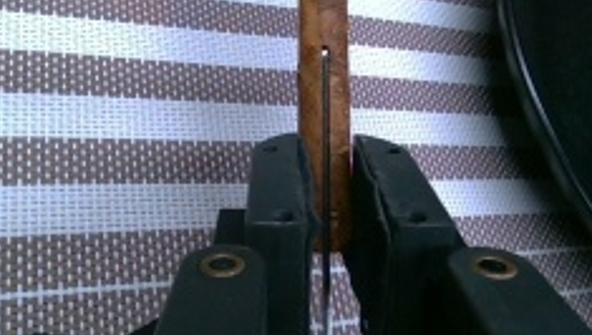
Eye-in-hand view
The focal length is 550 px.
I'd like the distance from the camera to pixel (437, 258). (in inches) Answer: 3.1 in
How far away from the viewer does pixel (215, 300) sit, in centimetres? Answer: 6.5 cm
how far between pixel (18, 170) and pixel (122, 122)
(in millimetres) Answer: 25 mm
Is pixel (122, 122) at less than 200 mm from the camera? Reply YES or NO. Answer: YES
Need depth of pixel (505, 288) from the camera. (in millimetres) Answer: 69 mm
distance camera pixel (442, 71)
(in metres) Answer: 0.179 m
